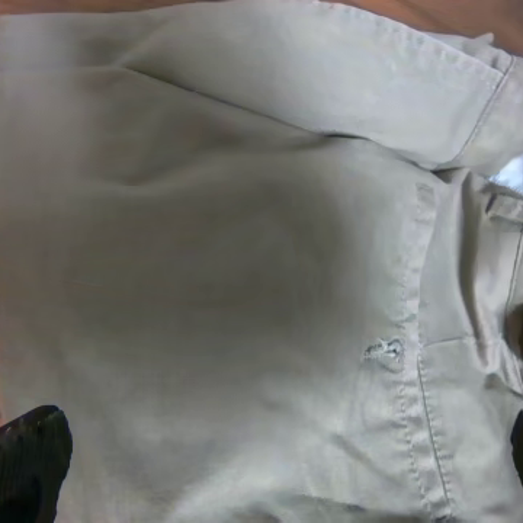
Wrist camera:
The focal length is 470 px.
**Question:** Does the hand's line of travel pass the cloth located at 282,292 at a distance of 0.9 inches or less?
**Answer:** No

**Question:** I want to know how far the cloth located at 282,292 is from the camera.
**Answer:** 8.4 inches

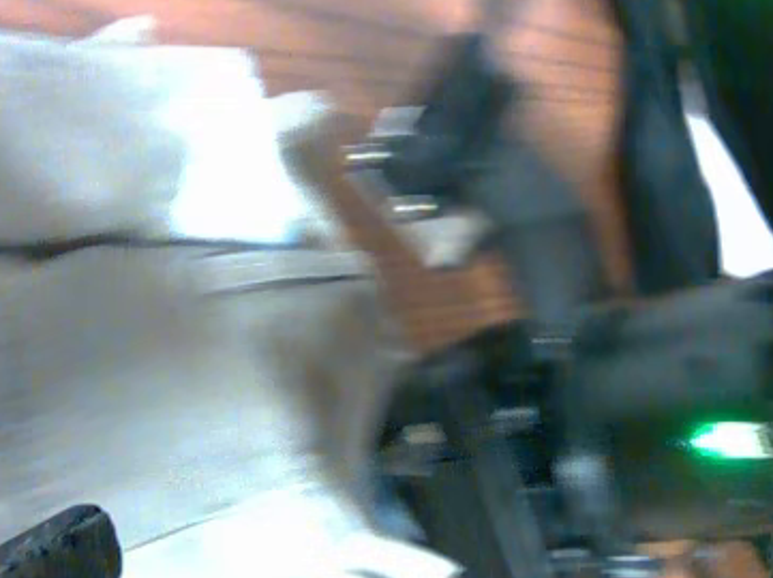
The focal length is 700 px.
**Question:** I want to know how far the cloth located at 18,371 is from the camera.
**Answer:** 8.0 inches

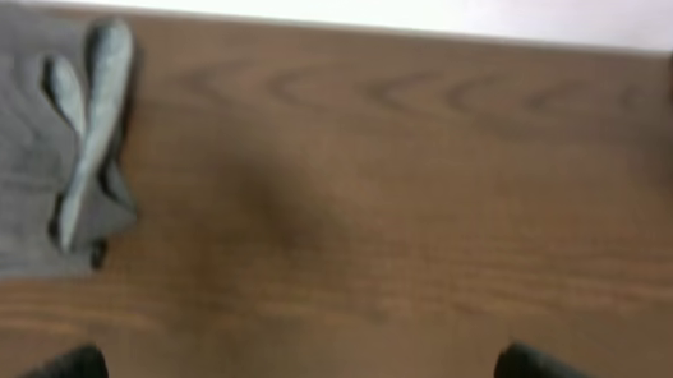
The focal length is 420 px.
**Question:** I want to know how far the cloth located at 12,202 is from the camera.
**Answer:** 11.6 inches

